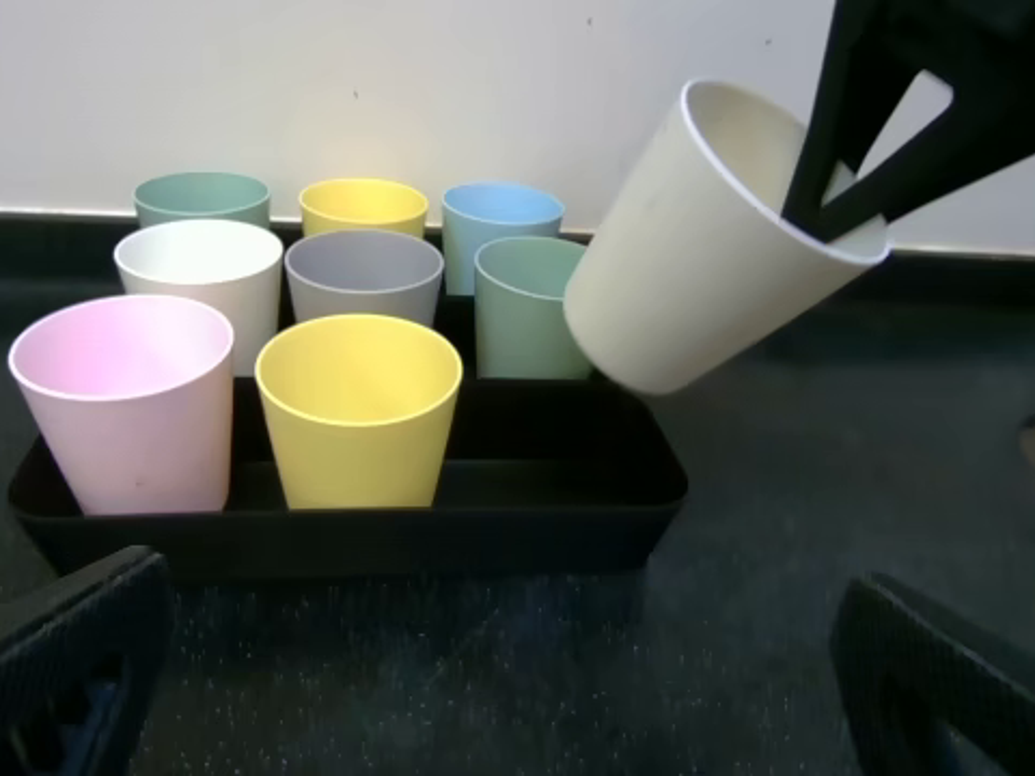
Q: what depth is the pink cup located at (x=123, y=399) at
Tell me briefly.
A: The depth is 23.1 centimetres.
Q: How wide must the gripper open to fit around the yellow cup located at (x=359, y=406)? Tell me briefly.
A: Close to 6.9 centimetres.
Q: How far is the yellow cup located at (x=359, y=406) from me, looking through this camera? Tell me briefly.
A: Roughly 31.4 centimetres from the viewpoint.
Q: The cream cup located at (x=706, y=248) and the black tray: which one is nearer to the camera? Tell me briefly.
A: Pretty sure it's the cream cup.
